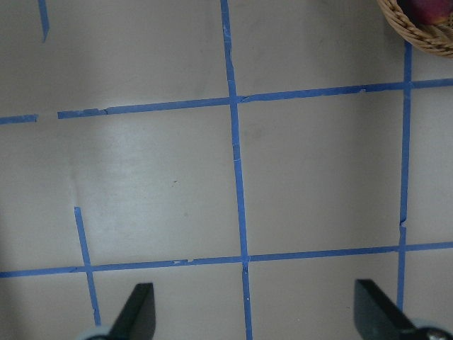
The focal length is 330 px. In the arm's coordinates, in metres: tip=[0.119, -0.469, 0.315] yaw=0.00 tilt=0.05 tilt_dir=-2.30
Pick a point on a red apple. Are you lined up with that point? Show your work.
Red apple: pixel (427, 12)
Going straight down, the gripper lands at: (243, 178)
Error right in the picture ≈ 0.215 m
Error up in the picture ≈ 0.201 m
Picture right, in the arm's axes = (cos(yaw), sin(yaw)) = (cos(0.00), sin(0.00)) = (1.000, 0.000)
Picture up, in the arm's axes = (-sin(yaw), cos(yaw)) = (0.000, 1.000)
Move = error right * picture right + error up * picture up = 0.215 * (1.000, 0.000) + 0.201 * (0.000, 1.000) = (0.215, 0.201) m
Goal = tip + move = (0.119, -0.469) + (0.215, 0.201) = (0.334, -0.268) m
Distance to move = sqrt(0.215^2 + 0.201^2) = 0.294 m
Lined up (within 0.02 m)? 0.294 >= 0.02, so no
